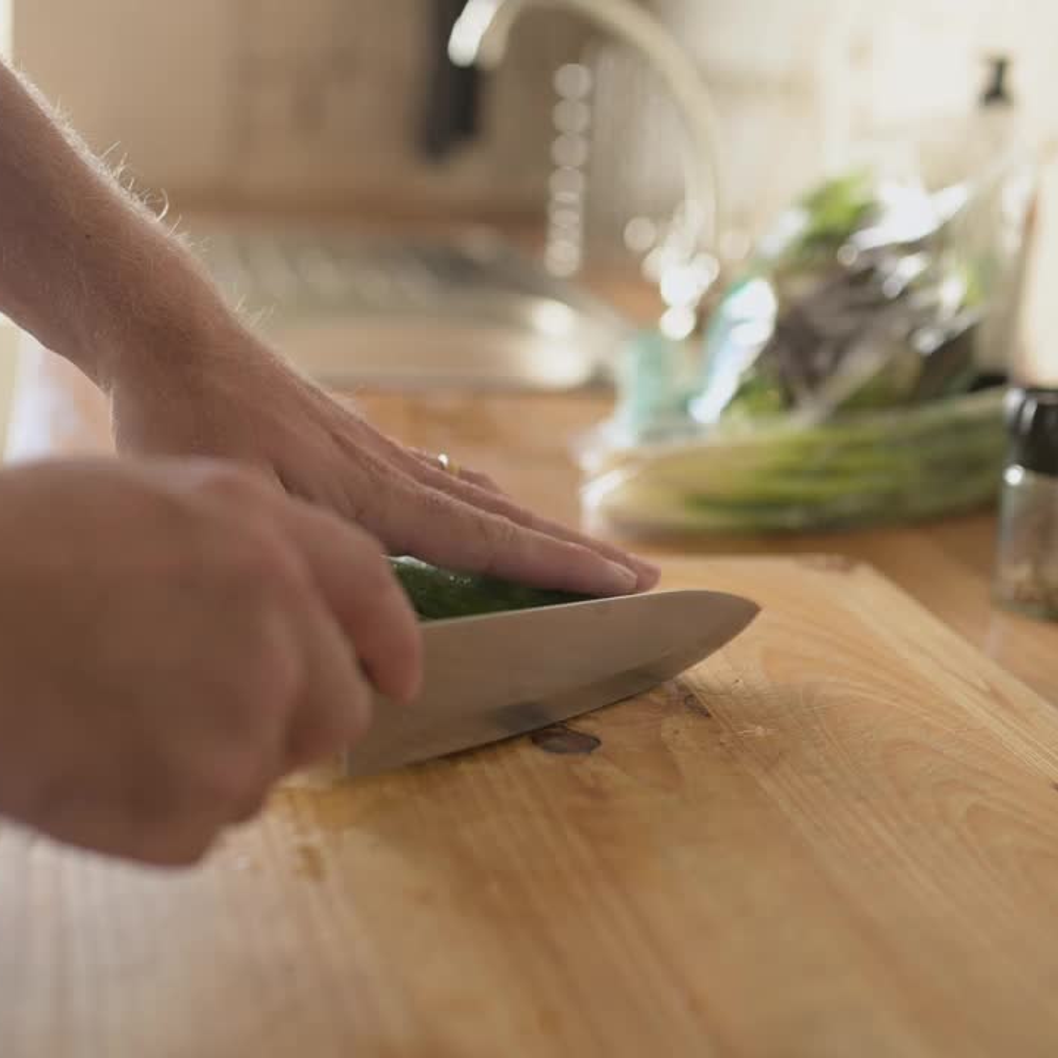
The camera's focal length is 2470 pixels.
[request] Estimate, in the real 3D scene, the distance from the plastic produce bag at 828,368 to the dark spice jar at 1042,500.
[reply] About 209 millimeters.
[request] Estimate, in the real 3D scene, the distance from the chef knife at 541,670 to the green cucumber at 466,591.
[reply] About 48 millimeters.
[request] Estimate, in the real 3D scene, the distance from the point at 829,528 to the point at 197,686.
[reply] About 523 millimeters.
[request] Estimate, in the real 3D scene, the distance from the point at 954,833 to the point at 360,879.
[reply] About 196 millimeters.
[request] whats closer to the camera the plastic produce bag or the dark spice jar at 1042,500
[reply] The dark spice jar is closer to the camera.
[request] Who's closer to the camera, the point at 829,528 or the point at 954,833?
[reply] Pretty sure it's the point at 954,833.
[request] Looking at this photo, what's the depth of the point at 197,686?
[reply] Roughly 702 millimeters from the viewpoint.
